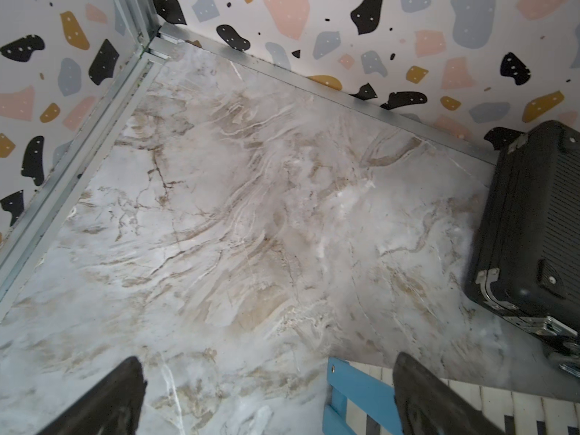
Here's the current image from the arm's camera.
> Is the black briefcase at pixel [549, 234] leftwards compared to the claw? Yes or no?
no
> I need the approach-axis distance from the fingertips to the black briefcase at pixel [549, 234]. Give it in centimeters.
13.6
